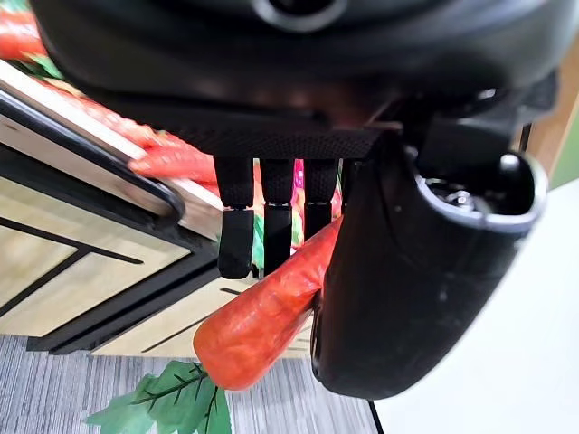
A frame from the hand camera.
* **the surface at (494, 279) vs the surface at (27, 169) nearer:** the surface at (494, 279)
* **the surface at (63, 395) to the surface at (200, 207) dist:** 65.8 centimetres
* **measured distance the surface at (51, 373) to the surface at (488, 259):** 87.9 centimetres
